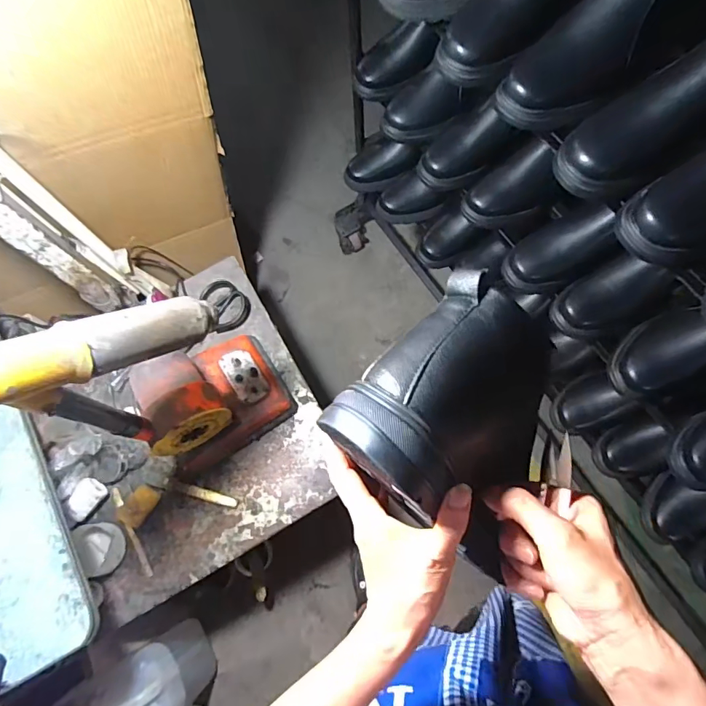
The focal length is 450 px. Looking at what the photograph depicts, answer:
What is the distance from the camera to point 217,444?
83.2cm

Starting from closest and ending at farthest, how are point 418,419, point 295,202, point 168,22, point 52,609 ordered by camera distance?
point 418,419, point 168,22, point 52,609, point 295,202

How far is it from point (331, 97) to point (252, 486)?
4.725ft

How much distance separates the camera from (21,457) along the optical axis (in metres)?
0.700

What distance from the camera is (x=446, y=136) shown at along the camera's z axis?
29.85 inches

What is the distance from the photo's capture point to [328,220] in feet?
4.626

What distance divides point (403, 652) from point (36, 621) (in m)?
0.623

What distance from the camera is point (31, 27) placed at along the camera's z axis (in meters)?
0.544

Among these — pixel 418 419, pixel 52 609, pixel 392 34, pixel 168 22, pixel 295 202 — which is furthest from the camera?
pixel 295 202

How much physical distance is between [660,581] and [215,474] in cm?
99.7

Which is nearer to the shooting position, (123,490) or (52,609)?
(52,609)

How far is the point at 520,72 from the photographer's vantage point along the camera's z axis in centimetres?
52.7

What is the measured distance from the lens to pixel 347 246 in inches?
53.08

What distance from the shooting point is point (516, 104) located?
0.537 meters

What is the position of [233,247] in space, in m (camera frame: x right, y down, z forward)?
(-0.286, -0.252, 1.086)

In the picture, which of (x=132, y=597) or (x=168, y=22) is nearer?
(x=168, y=22)

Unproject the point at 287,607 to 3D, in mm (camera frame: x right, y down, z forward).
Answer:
(-163, 637, 1133)

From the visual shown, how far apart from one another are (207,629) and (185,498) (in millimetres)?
465

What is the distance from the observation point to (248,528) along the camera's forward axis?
2.760ft

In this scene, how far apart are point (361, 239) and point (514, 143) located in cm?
67.8

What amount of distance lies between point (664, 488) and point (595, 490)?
337mm

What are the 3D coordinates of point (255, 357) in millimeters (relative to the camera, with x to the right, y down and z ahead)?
(-188, 9, 875)

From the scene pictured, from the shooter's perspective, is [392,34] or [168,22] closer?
[168,22]
